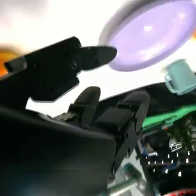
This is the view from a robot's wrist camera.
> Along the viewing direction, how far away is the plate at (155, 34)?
33.3 cm
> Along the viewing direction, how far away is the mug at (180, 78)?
51.1 cm
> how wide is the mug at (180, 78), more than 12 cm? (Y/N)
N
